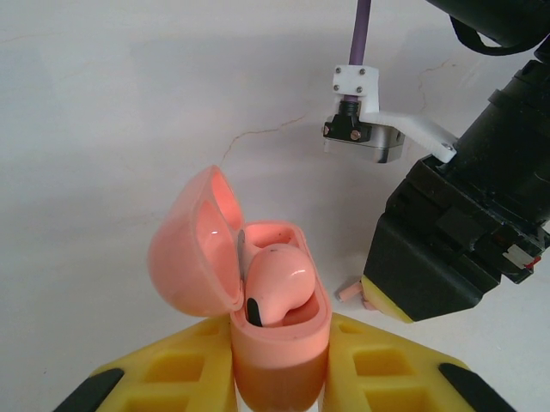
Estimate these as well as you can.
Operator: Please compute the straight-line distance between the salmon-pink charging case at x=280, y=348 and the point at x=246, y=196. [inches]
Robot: Somewhere around 7.8 inches.
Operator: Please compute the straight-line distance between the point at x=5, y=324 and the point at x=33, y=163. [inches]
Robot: Somewhere around 4.4 inches.
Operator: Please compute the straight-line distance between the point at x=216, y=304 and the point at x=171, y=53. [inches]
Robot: Somewhere around 12.8 inches.
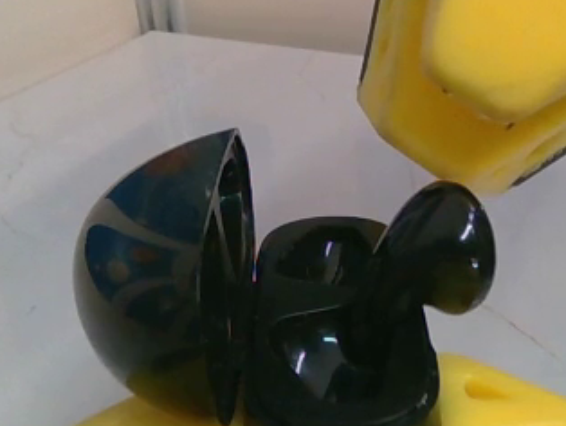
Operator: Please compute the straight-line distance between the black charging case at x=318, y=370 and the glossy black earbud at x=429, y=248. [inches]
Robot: Somewhere around 0.7 inches.
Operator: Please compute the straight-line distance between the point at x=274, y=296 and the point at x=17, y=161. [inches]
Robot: Somewhere around 18.5 inches.
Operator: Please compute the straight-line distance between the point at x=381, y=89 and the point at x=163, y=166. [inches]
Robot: Somewhere around 1.7 inches.
